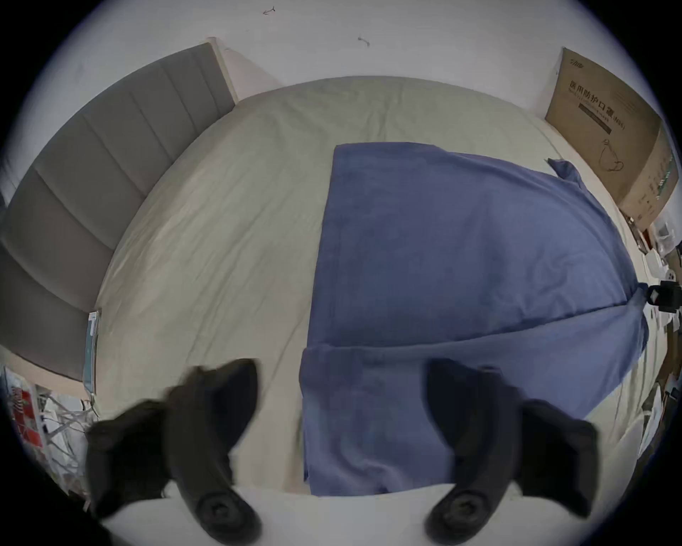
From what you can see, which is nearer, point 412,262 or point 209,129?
point 412,262

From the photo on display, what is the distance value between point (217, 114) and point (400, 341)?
92.0cm

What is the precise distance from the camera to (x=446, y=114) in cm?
31.4

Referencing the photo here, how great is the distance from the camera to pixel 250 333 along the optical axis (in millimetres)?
158

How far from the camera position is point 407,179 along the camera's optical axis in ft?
0.71

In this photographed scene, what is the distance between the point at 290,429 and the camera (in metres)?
0.12

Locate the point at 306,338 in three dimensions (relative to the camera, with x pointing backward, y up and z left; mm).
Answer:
(-152, -51, 27)

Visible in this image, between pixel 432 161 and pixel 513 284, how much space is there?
0.19 metres

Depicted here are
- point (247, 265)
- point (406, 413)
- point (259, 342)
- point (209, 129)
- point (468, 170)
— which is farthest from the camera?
point (209, 129)

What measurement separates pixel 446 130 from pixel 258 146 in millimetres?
347

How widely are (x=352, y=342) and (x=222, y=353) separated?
0.12m

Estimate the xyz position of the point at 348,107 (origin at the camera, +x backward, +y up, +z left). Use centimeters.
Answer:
(-35.0, 37.1, -1.6)

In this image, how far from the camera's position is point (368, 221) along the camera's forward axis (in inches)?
7.66

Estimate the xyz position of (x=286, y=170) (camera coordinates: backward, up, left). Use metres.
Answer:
(-0.252, 0.145, 0.076)

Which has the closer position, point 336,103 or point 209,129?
point 336,103

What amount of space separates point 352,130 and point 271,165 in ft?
0.50

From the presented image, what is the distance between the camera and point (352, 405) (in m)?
0.12

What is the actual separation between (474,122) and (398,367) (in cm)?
50.2

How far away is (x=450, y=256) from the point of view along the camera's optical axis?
0.552 ft

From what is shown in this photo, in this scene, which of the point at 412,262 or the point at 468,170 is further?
the point at 468,170

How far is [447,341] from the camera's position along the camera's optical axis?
13.8 centimetres

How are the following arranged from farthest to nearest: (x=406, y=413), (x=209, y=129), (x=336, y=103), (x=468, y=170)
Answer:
(x=209, y=129), (x=336, y=103), (x=468, y=170), (x=406, y=413)

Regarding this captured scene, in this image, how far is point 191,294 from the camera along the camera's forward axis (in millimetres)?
182
